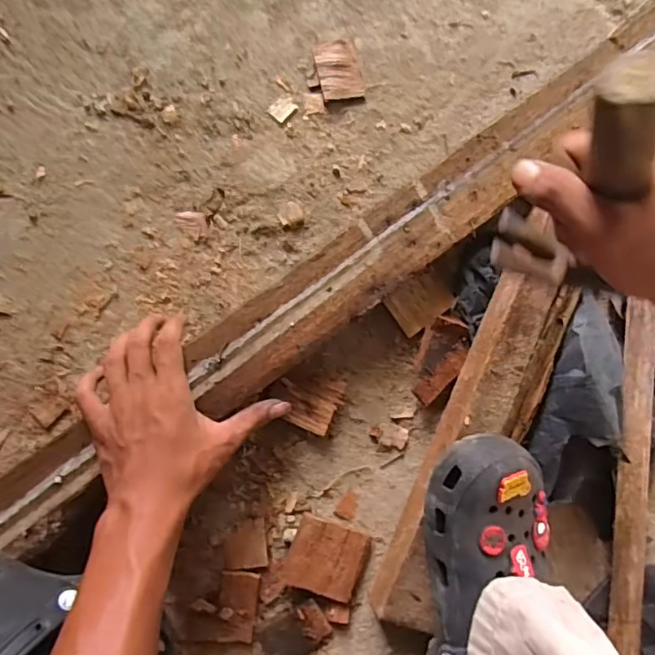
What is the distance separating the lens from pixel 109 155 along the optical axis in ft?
1.571

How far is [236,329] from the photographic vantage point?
42.8 cm

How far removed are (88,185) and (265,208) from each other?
0.519ft

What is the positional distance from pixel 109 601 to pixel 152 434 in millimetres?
110

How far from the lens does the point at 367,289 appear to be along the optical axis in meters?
0.443

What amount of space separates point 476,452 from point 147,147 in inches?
15.12

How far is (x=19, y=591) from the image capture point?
383 millimetres

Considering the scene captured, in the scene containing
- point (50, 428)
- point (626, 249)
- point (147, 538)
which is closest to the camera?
point (626, 249)

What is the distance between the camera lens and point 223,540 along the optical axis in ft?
1.547

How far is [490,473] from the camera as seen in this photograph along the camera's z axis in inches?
15.00

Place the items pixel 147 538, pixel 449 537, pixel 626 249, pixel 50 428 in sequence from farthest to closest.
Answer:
pixel 50 428 → pixel 449 537 → pixel 147 538 → pixel 626 249

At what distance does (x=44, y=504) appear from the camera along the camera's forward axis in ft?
1.351

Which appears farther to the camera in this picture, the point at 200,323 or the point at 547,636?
the point at 200,323

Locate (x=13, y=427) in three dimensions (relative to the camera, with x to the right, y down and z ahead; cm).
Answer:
(-27.0, 8.6, 45.7)

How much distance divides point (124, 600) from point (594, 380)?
38.5 cm

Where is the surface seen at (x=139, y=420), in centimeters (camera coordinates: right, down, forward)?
(-13.8, 6.8, 38.9)

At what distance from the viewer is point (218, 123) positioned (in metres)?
0.485

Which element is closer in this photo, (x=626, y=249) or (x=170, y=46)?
(x=626, y=249)

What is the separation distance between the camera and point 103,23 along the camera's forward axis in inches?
18.95

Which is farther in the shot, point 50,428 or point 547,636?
point 50,428

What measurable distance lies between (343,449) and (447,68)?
0.370 m

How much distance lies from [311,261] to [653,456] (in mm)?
356

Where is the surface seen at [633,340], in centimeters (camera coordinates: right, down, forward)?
(27.7, 1.1, 48.0)
